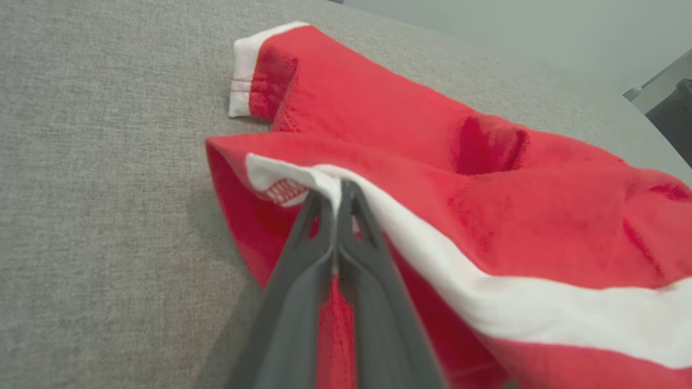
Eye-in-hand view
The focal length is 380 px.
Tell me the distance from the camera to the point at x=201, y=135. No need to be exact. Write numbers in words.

one hundred fifty-one millimetres

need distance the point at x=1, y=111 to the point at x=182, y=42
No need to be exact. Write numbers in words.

eighty-three millimetres

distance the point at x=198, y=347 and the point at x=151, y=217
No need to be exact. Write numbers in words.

forty-six millimetres

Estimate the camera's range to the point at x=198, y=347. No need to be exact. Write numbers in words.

one hundred twelve millimetres

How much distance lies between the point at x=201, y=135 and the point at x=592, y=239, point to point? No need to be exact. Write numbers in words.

one hundred forty-nine millimetres

